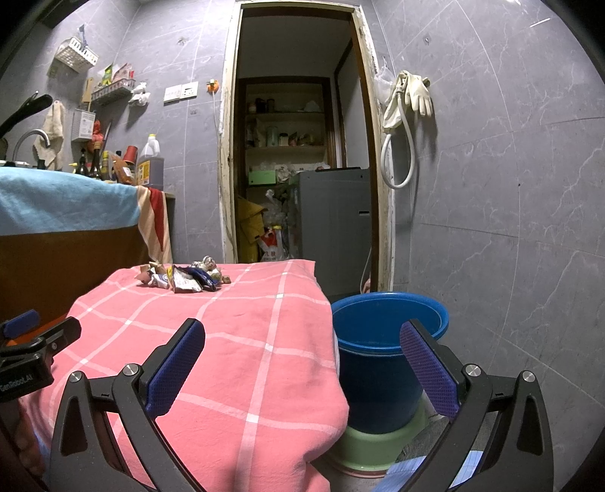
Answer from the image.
- Calculate the distance from the point at [292, 126] to the point at [187, 280]. Report lengths in meters.
= 2.14
- Calculate the distance from the point at [302, 90] to the point at [386, 117]. Report lengths in meters.
= 1.69
- Calculate the distance from the point at [264, 254] to the point at [359, 130]. Report lengths in meters.
= 1.26
- If you measured from the camera, would the point at [292, 126] or the point at [359, 130] be closer?
= point at [359, 130]
- is the point at [264, 254] nearer to camera compared to the point at [193, 91]
(yes/no)
= No.
